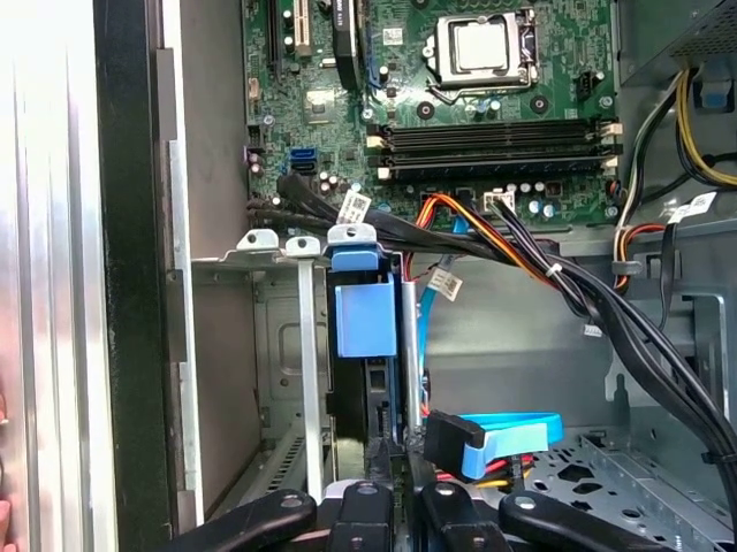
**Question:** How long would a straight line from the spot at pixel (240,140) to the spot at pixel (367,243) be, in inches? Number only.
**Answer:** 7

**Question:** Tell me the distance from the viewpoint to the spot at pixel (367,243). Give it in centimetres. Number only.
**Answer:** 16

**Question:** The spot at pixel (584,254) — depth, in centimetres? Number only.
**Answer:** 31

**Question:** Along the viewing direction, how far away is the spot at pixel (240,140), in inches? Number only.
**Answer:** 12

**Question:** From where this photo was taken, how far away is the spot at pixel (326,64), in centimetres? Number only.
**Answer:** 30

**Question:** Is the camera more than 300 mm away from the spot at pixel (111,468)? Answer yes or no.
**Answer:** No.

